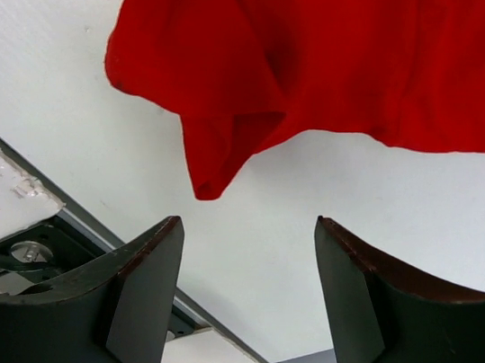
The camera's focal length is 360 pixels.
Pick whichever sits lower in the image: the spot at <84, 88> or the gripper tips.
The gripper tips are lower in the image.

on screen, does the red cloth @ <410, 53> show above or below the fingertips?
The red cloth @ <410, 53> appears above the fingertips in the image.

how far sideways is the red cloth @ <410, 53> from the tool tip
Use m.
0.083 metres right or so.

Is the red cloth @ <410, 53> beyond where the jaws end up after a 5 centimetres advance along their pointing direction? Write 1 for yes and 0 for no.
1

